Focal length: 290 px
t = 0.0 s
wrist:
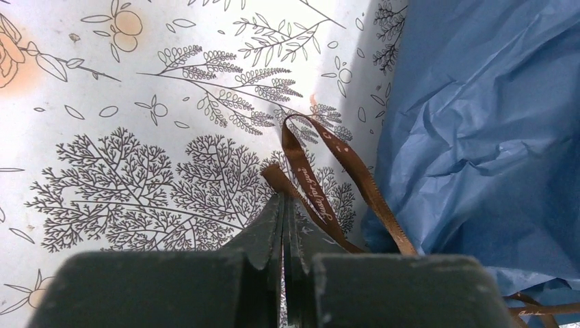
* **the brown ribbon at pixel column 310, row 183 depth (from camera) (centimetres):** 15.8
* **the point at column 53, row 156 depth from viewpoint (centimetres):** 11.7
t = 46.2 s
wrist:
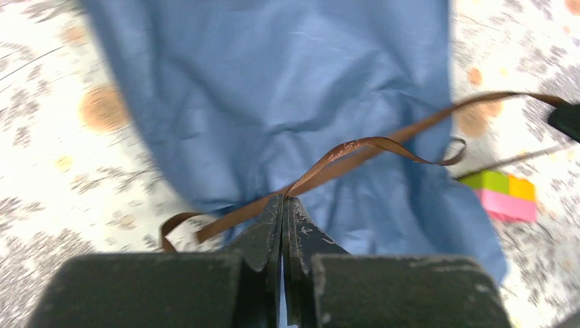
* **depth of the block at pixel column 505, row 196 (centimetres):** 28.1
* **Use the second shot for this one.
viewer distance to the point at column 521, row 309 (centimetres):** 29.8
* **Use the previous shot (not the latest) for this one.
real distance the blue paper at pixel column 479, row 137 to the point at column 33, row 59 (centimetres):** 18.2
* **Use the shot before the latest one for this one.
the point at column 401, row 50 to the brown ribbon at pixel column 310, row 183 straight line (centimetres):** 7.9
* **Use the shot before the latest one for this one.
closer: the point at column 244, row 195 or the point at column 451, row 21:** point at column 451, row 21
